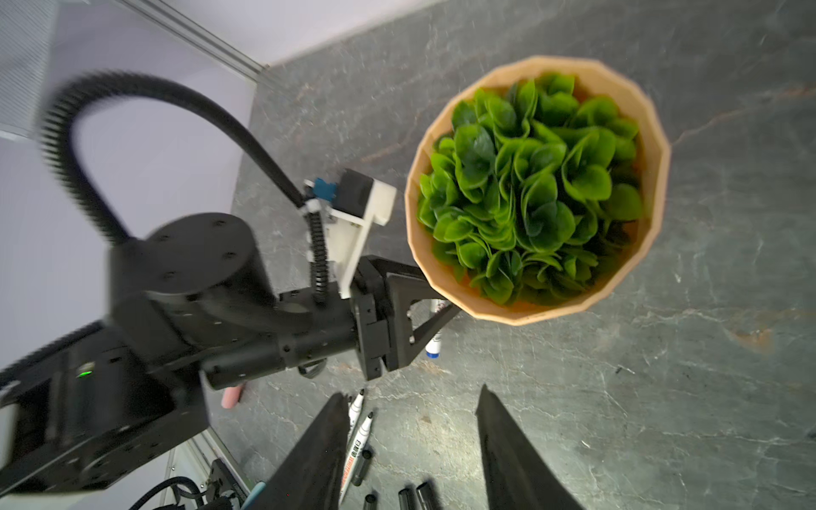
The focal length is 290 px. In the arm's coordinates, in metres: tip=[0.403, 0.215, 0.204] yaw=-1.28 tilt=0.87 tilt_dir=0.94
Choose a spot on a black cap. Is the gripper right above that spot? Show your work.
Black cap: pixel (364, 463)
Going straight down, the gripper lands at: (537, 342)
Error right in the image: about -0.197 m
Error up in the image: about -0.135 m
Image right, in the arm's axes = (cos(yaw), sin(yaw)) = (cos(-1.28), sin(-1.28)) = (0.287, -0.958)
Image up, in the arm's axes = (-sin(yaw), cos(yaw)) = (0.958, 0.287)
Move = error right * image right + error up * image up = -0.197 * (0.287, -0.958) + (-0.135) * (0.958, 0.287) = (-0.186, 0.150) m
New position = tip + move = (0.403, 0.215) + (-0.186, 0.150) = (0.217, 0.365) m
Length of the move = sqrt((-0.186)^2 + 0.150^2) = 0.239 m
Lined up (within 0.02 m)? 0.239 >= 0.02, so no
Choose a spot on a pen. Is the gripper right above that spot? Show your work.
Pen: pixel (361, 438)
Going straight down, the gripper lands at: (537, 342)
Error right in the image: about -0.199 m
Error up in the image: about -0.112 m
Image right, in the arm's axes = (cos(yaw), sin(yaw)) = (cos(-1.28), sin(-1.28)) = (0.287, -0.958)
Image up, in the arm's axes = (-sin(yaw), cos(yaw)) = (0.958, 0.287)
Move = error right * image right + error up * image up = -0.199 * (0.287, -0.958) + (-0.112) * (0.958, 0.287) = (-0.164, 0.158) m
New position = tip + move = (0.403, 0.215) + (-0.164, 0.158) = (0.239, 0.373) m
Length of the move = sqrt((-0.164)^2 + 0.158^2) = 0.228 m
Lined up (within 0.02 m)? 0.228 >= 0.02, so no
